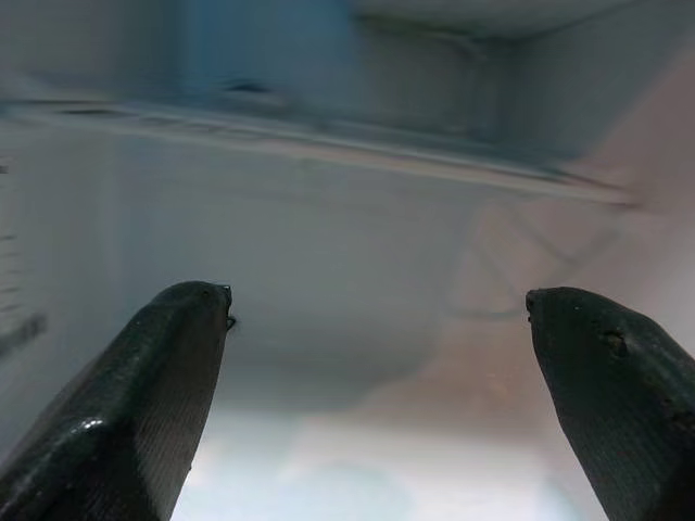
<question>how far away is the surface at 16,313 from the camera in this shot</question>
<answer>Roughly 26 cm</answer>
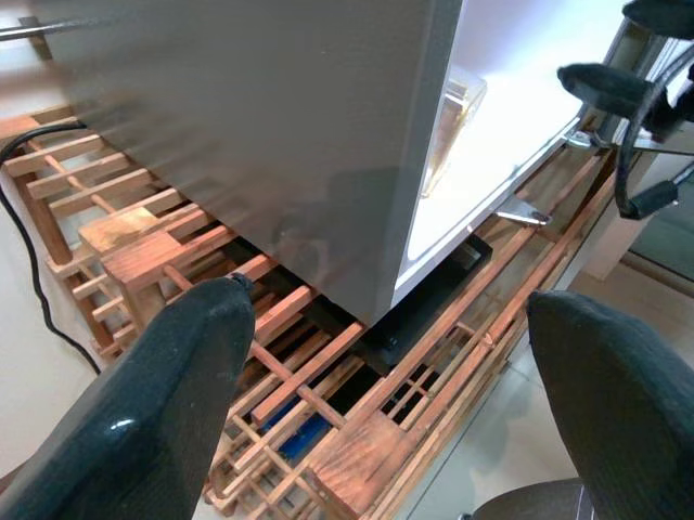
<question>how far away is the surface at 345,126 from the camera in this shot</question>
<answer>Roughly 22 cm</answer>
